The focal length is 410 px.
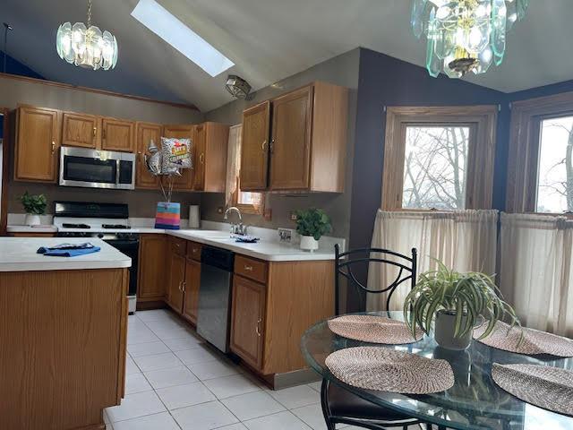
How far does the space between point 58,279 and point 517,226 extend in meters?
2.58

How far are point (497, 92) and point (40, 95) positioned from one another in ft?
15.2

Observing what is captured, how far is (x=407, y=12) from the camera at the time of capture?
2.38 meters

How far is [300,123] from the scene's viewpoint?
2953mm

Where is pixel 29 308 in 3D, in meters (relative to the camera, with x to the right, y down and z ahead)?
(-1.20, 0.44, 1.91)

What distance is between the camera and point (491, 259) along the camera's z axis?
2607 mm

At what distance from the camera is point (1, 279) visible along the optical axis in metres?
1.85

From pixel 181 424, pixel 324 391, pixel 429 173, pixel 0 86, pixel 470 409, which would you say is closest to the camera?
pixel 470 409

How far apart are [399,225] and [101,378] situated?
2.02 metres

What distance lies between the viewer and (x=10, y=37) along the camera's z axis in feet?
16.4

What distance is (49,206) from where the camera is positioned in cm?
467

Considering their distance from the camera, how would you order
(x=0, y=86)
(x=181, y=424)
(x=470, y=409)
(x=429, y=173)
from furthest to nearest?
(x=0, y=86)
(x=429, y=173)
(x=181, y=424)
(x=470, y=409)

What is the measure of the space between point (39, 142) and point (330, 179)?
3.31 meters

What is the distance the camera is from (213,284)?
3.30 metres

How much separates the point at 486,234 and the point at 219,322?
2014 mm

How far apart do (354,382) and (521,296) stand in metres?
1.83

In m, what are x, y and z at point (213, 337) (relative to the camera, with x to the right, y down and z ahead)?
(-0.58, 0.97, 3.25)

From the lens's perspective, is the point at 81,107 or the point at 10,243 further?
the point at 81,107

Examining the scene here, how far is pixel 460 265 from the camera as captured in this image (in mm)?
2670

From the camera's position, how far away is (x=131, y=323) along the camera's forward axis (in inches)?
157

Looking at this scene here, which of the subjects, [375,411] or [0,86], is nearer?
[375,411]

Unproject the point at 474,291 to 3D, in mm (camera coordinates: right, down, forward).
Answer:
(594, 242, 1294)

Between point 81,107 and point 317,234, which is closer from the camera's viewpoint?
point 317,234
